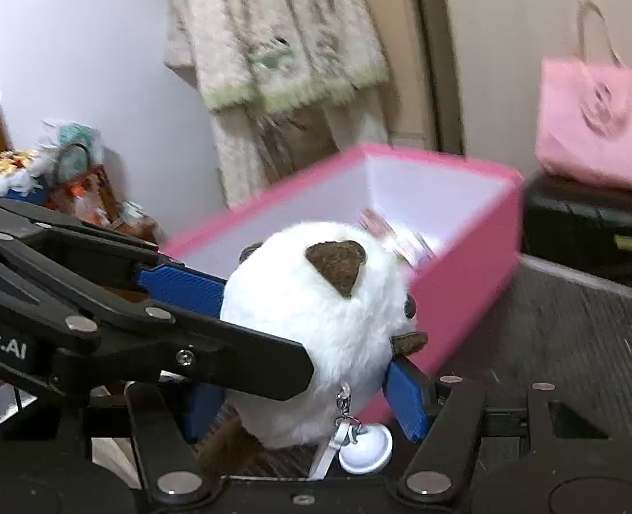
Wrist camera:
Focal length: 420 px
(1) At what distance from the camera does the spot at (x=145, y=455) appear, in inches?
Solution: 2.4in.
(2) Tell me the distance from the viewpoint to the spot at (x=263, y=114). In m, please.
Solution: 1.058m.
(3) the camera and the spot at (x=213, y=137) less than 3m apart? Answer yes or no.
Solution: Yes.
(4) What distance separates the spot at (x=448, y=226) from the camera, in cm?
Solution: 46.2cm.
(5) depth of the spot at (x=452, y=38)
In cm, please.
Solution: 104.6cm.
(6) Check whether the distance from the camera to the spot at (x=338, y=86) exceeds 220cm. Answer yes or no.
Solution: No.
